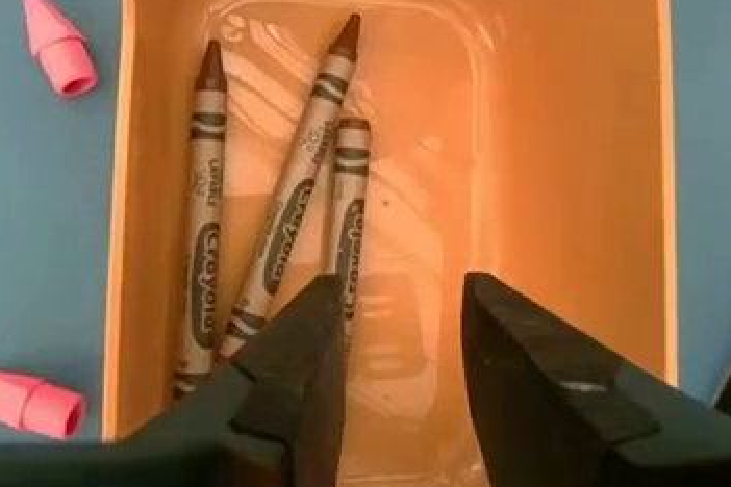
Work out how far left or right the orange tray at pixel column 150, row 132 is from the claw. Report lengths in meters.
For the orange tray at pixel column 150, row 132: 0.052 m to the left.
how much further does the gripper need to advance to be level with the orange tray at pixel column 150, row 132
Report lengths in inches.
1.6 in along the approach axis.
